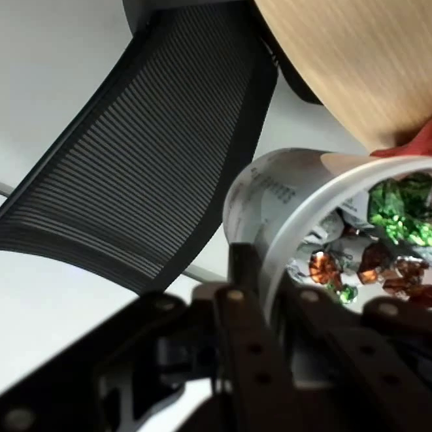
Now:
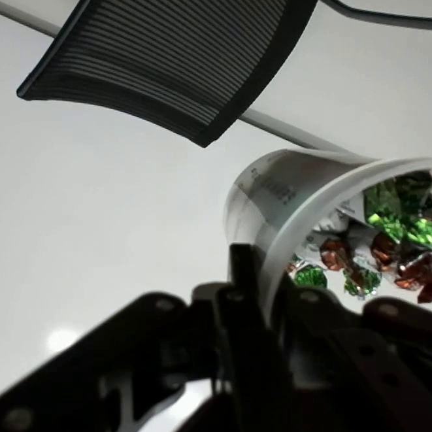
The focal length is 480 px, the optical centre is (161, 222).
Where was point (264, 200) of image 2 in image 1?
moved
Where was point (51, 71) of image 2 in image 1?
[4, 223]
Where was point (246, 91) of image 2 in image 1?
[188, 247]
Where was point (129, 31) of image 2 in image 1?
[81, 190]
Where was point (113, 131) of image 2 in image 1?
[58, 285]
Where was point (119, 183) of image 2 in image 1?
[61, 339]
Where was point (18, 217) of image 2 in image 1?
out of view
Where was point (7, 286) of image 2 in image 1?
out of view
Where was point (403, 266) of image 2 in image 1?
hidden
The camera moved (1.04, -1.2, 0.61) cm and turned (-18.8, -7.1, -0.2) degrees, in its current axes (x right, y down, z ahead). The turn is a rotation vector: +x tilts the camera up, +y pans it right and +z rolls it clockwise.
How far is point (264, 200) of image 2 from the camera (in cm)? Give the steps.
In image 1: it moved, so can't triangulate
Depth by eye ≈ 17.7 cm
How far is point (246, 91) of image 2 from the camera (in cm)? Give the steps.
In image 1: (188, 247)
Lens distortion: small
With the camera's turn undone = (188, 247) rotated by (18.8, 7.1, 0.2) degrees = (251, 85)
Shift in y = 85 - 91 = -6 px, too small to triangulate
Depth by eye ≈ 80.8 cm
